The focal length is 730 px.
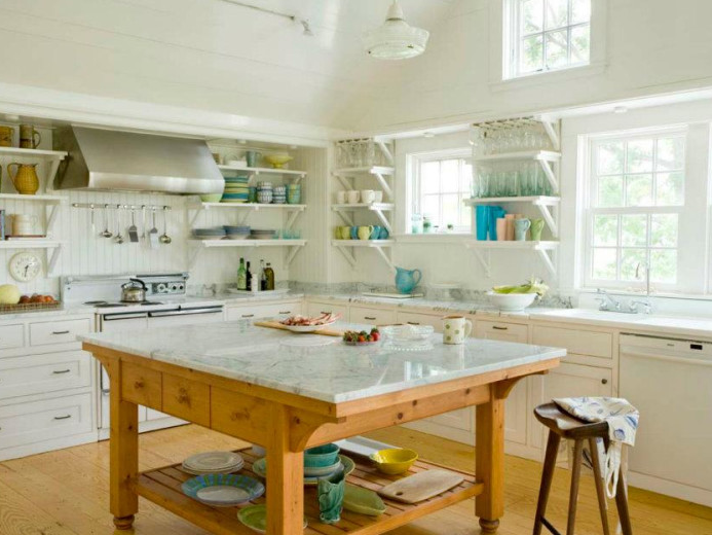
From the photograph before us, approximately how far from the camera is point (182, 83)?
5.43 m

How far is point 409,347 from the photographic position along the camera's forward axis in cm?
340

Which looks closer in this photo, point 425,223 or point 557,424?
point 557,424

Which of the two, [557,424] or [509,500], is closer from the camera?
[557,424]

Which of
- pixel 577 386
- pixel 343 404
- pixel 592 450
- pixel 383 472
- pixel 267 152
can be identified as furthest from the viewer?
pixel 267 152

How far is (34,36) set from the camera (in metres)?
4.58

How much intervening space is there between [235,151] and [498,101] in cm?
247

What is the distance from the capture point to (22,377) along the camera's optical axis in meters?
4.85

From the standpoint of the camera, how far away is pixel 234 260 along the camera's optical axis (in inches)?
266

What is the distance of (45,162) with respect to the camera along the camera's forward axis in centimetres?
550

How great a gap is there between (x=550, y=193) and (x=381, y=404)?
3065mm

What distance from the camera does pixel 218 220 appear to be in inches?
260

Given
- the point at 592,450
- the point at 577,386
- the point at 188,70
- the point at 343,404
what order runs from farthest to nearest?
the point at 188,70
the point at 577,386
the point at 592,450
the point at 343,404

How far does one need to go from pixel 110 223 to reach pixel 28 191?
0.80 m

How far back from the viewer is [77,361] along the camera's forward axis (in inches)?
201

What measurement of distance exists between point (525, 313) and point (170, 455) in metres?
2.56

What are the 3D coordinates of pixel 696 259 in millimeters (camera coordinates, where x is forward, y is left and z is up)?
(4600, -2160, 49)

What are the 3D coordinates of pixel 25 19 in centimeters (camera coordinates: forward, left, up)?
(444, 202, 151)

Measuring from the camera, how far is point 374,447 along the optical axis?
13.7ft

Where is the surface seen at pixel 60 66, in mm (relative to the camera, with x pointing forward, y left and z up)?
(4841, 1967, 1335)

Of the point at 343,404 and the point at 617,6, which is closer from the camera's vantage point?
the point at 343,404

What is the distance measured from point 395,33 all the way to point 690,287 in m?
2.67

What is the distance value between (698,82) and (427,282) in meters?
2.64
